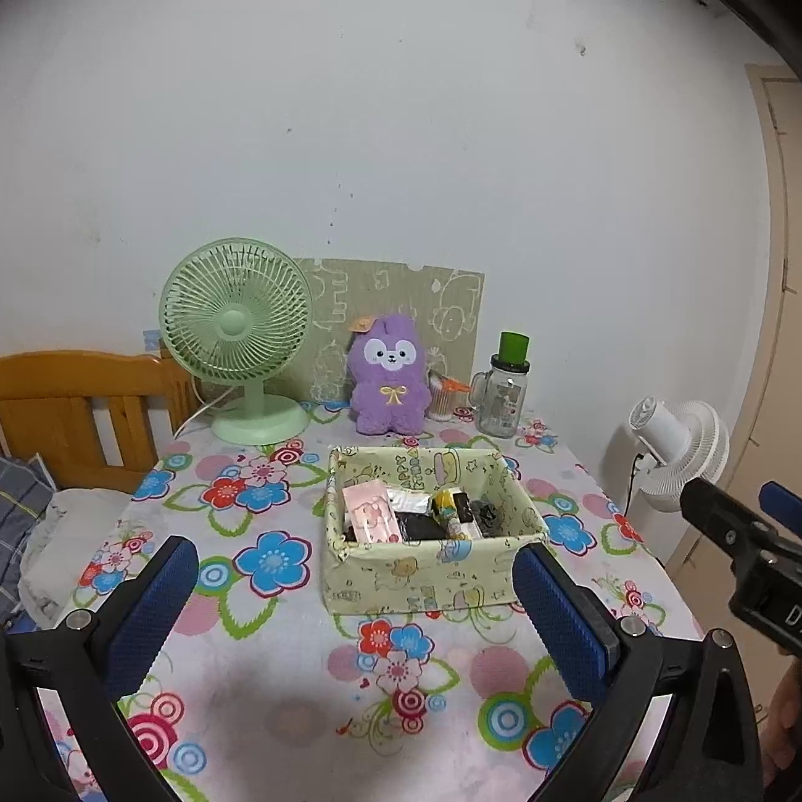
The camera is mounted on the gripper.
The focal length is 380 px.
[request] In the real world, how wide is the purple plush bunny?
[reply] 12.8 centimetres or so.
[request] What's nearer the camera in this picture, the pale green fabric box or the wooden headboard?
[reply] The pale green fabric box, it seems.
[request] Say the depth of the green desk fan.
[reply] 47.4 centimetres.
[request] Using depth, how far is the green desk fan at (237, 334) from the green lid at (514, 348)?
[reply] Somewhere around 44.4 centimetres.
